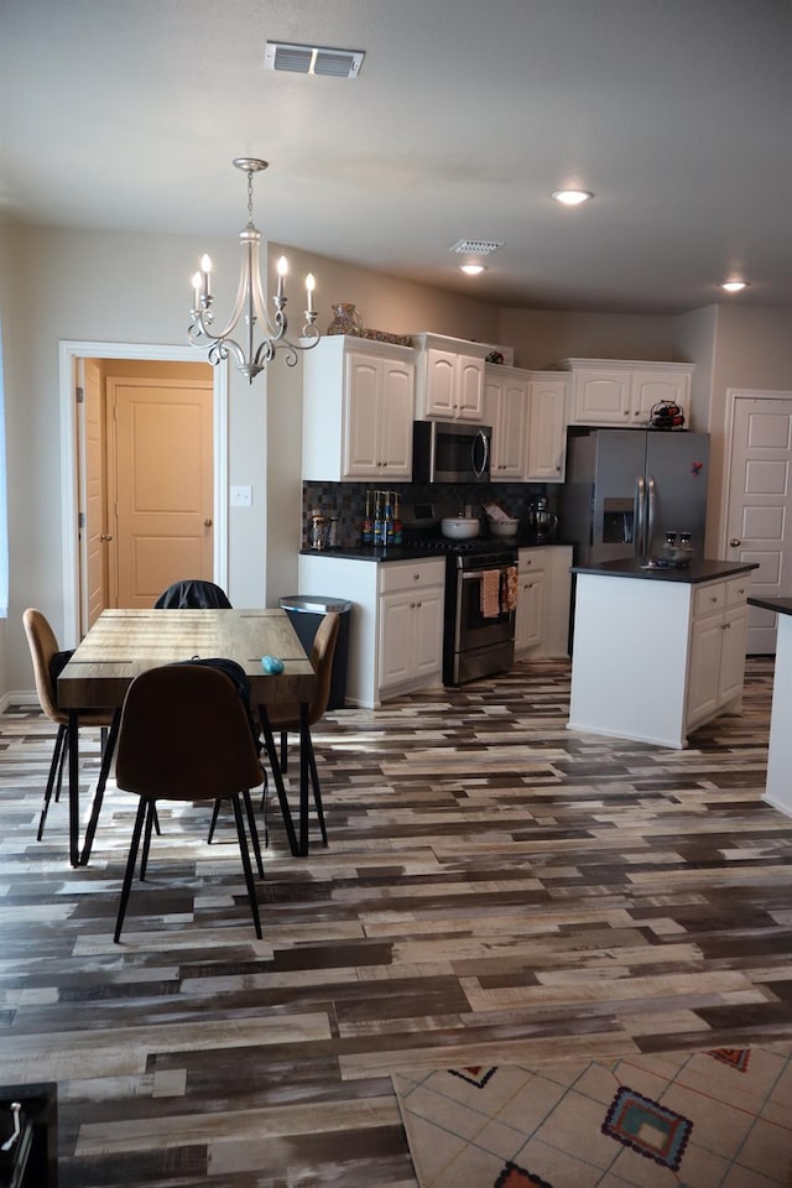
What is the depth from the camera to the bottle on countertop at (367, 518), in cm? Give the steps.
Edge pixels: (369, 490), (367, 545)
True size across the line of sight ≈ 36.3 cm
Size in the image = sqrt((369 - 367)^2 + (545 - 490)^2) = 55 px
Focal length ≈ 970 px
Distance from the camera = focal length * true size / size in the image = 970 * 36.3 / 55 = 640.2 cm
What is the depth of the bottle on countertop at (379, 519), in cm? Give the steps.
Edge pixels: (379, 490), (379, 547)
True size across the line of sight ≈ 36.8 cm
Size in the image = 547 - 490 = 57 px
Distance from the camera = focal length * true size / size in the image = 970 * 36.8 / 57 = 626.2 cm
